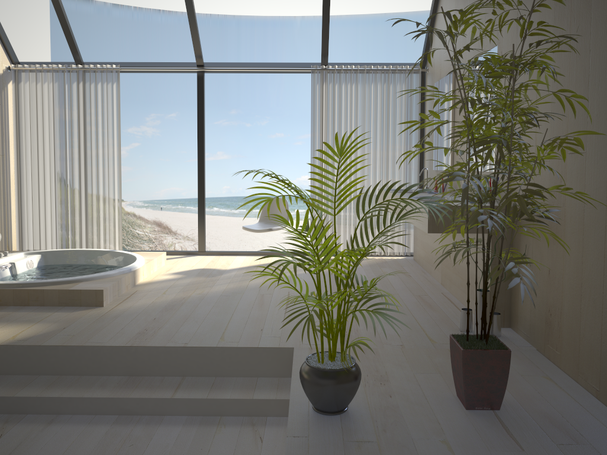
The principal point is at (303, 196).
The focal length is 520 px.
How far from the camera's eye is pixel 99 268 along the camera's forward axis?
16.5ft

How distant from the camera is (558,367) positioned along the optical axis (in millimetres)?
2671

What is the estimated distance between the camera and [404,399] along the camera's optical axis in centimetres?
229

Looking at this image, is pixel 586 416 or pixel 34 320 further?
pixel 34 320

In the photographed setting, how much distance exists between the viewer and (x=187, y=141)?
51.6ft

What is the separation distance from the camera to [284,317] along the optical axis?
3.52 m

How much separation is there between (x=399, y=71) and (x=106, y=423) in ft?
14.6

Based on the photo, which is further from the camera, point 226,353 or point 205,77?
point 205,77

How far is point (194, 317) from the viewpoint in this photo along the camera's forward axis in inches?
138

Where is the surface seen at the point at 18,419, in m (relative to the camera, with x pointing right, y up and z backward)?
(-1.43, -1.12, -2.64)

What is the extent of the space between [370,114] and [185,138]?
35.8 ft

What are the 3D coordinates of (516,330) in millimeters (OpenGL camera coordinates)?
(1305, -826, -3214)

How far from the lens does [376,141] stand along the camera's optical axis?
572 cm

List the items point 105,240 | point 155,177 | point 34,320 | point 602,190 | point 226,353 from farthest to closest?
point 155,177, point 105,240, point 34,320, point 226,353, point 602,190

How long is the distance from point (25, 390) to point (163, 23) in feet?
46.6

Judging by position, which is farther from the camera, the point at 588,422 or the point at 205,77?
the point at 205,77

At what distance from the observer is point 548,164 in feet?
9.20

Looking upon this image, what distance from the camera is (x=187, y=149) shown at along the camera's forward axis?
15745 millimetres

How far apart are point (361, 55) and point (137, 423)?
1440 cm

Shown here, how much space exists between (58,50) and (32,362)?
12981 millimetres

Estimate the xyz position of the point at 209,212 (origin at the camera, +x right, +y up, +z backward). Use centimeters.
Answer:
(-287, -50, -1602)

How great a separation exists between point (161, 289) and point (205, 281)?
1.39ft

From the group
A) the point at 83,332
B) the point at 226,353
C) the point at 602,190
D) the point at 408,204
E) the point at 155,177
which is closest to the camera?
the point at 408,204
